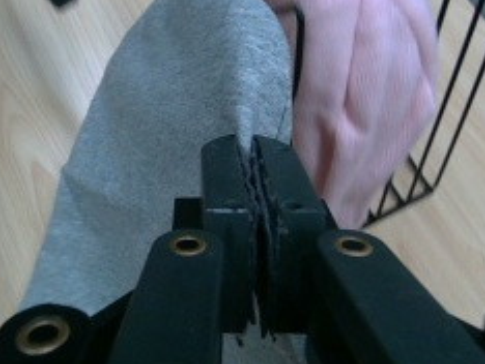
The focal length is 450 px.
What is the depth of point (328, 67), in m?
0.196
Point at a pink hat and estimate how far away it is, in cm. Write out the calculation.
Pixel: (369, 73)
Edges: (298, 93), (436, 40)
Size in pixels = sqrt((436 - 298)^2 + (93 - 40)^2) = 148 px
Physical size: about 6.8 cm
Depth = focal length * physical size / size in pixels = 450 * 6.8 / 148 = 20.7 cm
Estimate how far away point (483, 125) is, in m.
0.416
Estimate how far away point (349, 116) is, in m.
0.205
